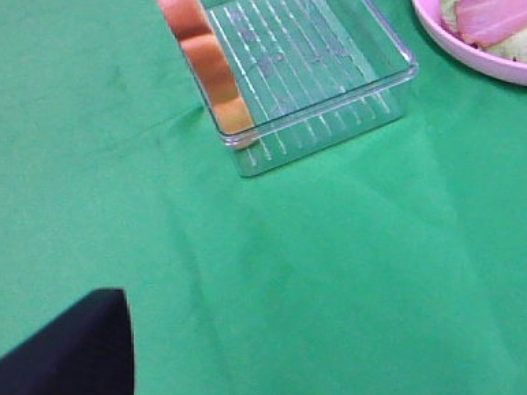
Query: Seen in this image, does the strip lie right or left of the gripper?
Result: right
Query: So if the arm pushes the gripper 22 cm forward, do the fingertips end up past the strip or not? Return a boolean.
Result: false
